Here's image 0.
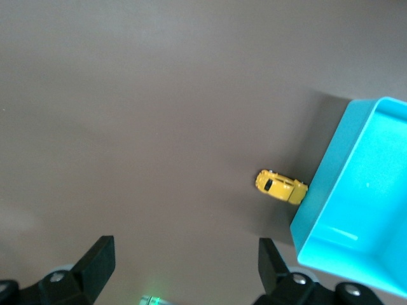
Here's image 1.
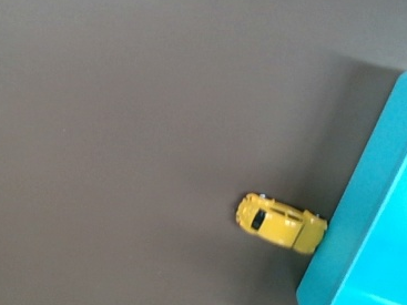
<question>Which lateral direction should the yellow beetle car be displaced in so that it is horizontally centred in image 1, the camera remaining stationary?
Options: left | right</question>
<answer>left</answer>
